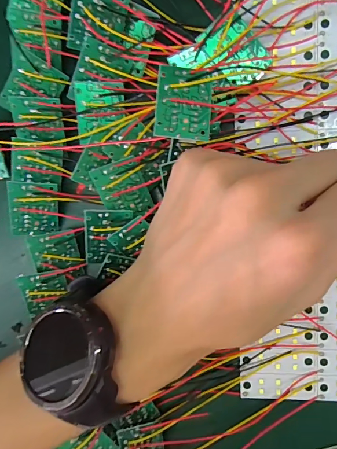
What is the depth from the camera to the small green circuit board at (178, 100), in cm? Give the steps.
Opposite edges: (183, 68), (183, 141)
Actual span across the view ≈ 3.5 cm
Span in the image = 141 - 68 = 73 px
Focal length ≈ 360 px
Distance from the camera = focal length · actual span / span in the image = 360 · 3.5 / 73 = 17.3 cm
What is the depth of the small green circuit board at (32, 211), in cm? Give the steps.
Opposite edges: (32, 182), (32, 234)
Actual span across the view ≈ 3.1 cm
Span in the image = 234 - 182 = 52 px
Distance from the camera = focal length · actual span / span in the image = 360 · 3.1 / 52 = 21.5 cm
